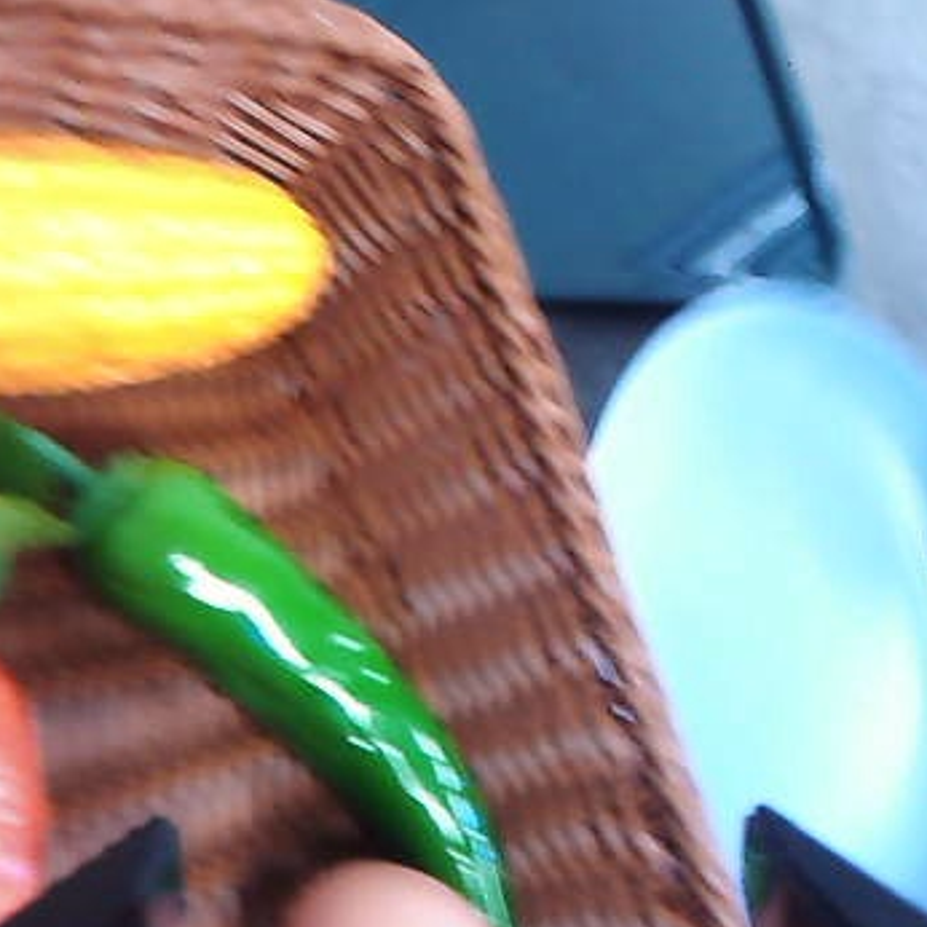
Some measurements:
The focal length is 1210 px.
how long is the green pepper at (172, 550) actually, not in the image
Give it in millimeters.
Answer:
approx. 110 mm
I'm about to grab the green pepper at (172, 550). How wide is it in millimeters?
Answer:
approx. 27 mm
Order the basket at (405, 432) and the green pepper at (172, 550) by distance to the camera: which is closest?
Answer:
the green pepper
